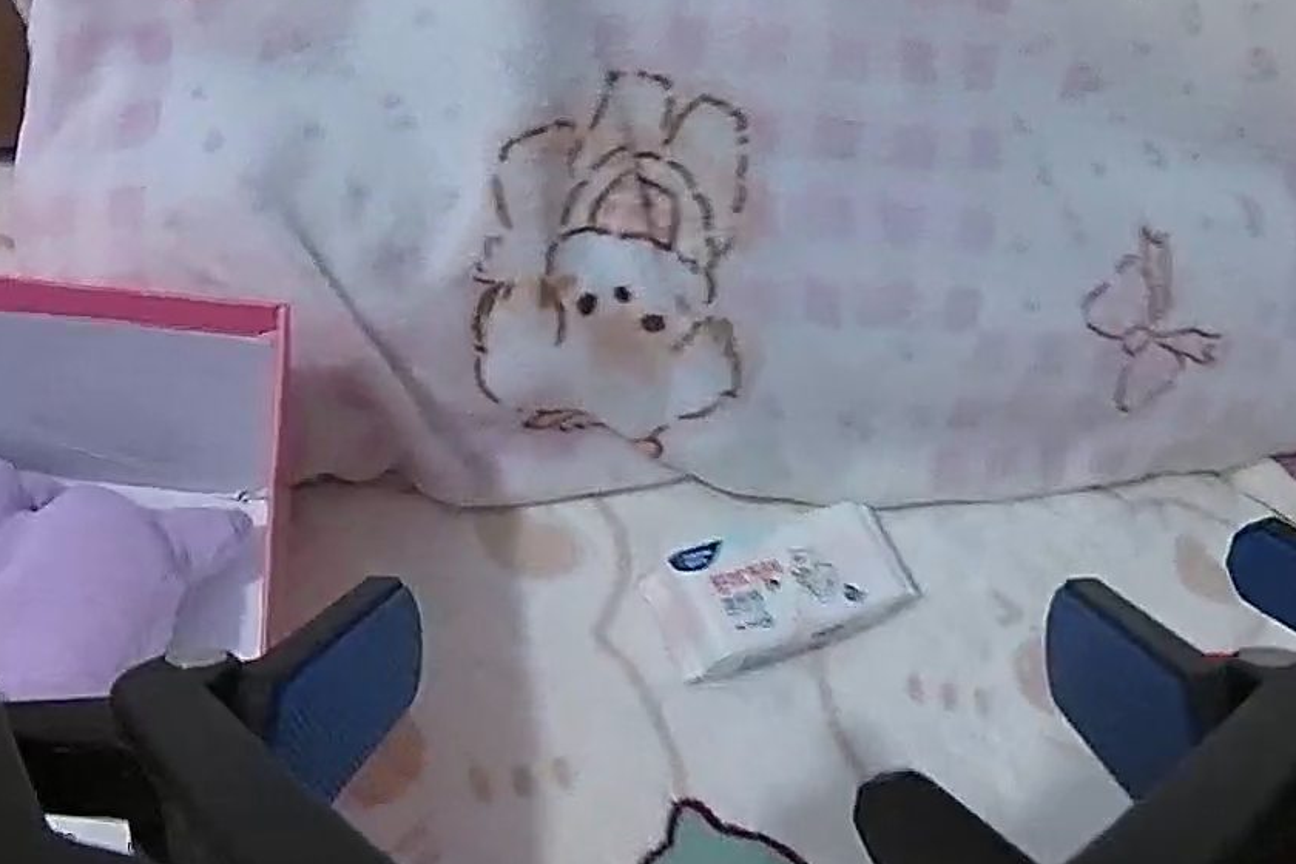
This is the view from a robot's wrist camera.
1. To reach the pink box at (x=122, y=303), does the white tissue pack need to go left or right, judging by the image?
left
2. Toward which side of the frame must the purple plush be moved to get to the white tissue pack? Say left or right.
right
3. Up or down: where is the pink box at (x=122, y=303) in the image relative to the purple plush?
up
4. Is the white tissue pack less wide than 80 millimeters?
yes
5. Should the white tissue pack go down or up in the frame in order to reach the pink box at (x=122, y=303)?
up
